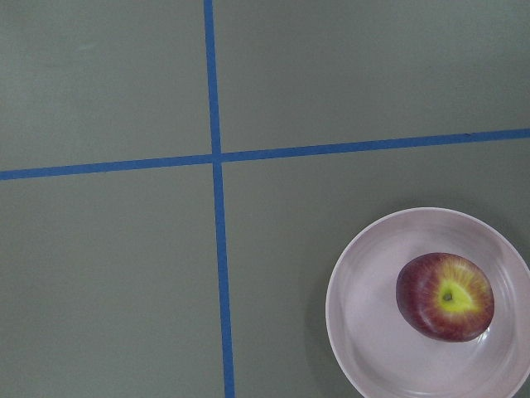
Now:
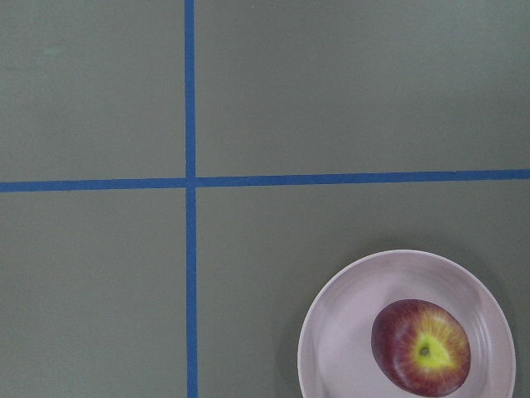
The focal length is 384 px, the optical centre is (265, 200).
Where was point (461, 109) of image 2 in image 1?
[472, 74]
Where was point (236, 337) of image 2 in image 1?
[266, 299]
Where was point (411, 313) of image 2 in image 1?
[432, 262]
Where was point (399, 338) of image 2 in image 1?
[422, 285]
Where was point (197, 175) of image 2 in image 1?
[222, 151]
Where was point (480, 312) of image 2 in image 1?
[503, 265]
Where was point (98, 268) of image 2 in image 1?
[136, 241]
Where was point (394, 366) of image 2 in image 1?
[419, 312]
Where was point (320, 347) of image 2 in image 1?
[346, 306]
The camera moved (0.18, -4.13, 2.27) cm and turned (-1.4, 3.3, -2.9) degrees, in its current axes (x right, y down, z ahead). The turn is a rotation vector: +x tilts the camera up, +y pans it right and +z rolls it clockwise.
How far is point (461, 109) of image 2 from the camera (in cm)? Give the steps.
Same point in image 1: (472, 74)
Lens distortion: small
With the camera's turn undone = (472, 74) rotated by (1.4, -3.3, 2.9) degrees = (452, 77)
Disparity in y = 77 − 109 = -32 px
Pixels from centre = 77 − 200 = -123 px
Depth = (focal length × move down − pixels from centre × move ahead) / disparity = (384 × (-4.13) − (-123) × 2.27) / (-32) = (-1585.92 − (-279.21)) / (-32) = -1306.71 / (-32) = 40.8 cm
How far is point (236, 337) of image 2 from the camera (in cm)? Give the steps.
Same point in image 1: (266, 299)
Lens distortion: small
With the camera's turn undone = (266, 299) rotated by (1.4, -3.3, 2.9) degrees = (239, 289)
Disparity in y = 289 − 337 = -48 px
Pixels from centre = 289 − 200 = 89 px
Depth = (focal length × move down − pixels from centre × move ahead) / disparity = (384 × (-4.13) − 89 × 2.27) / (-48) = (-1585.92 − 202.03) / (-48) = -1787.95 / (-48) = 37.2 cm
